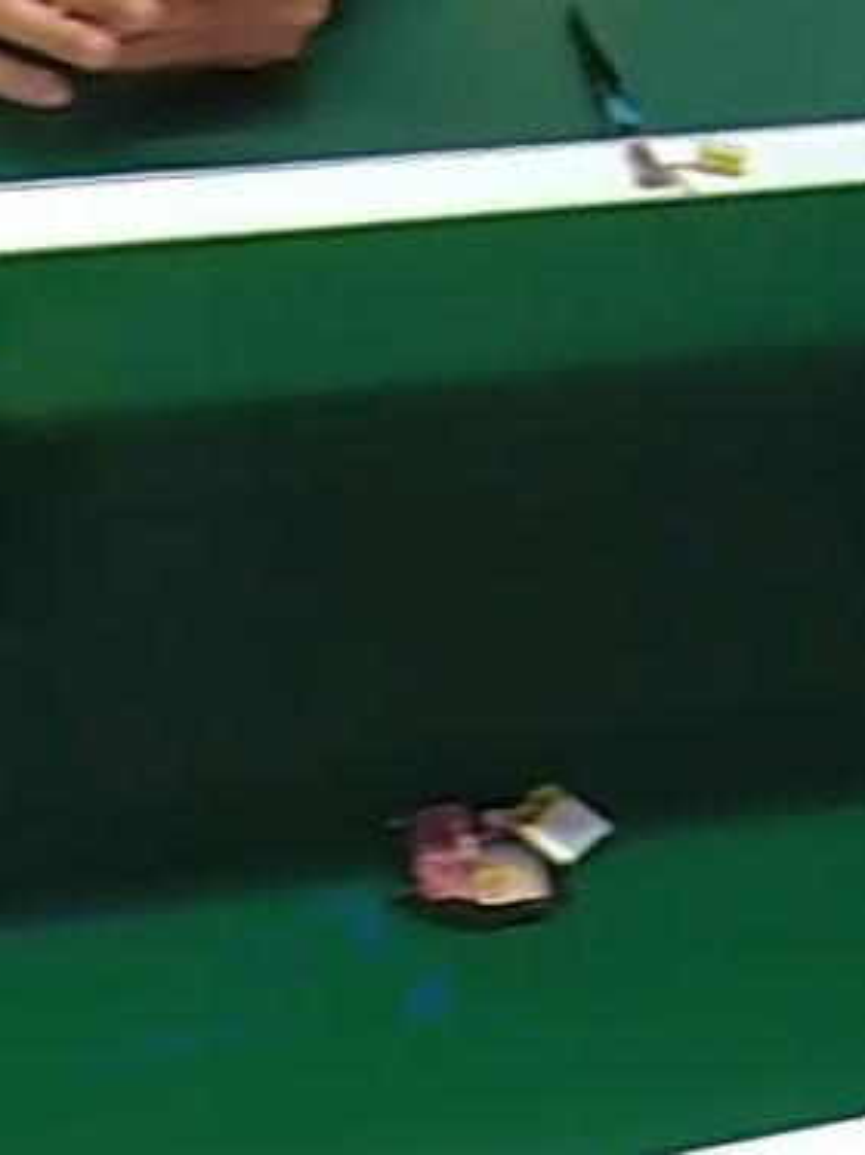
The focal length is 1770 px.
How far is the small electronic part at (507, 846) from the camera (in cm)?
49.2
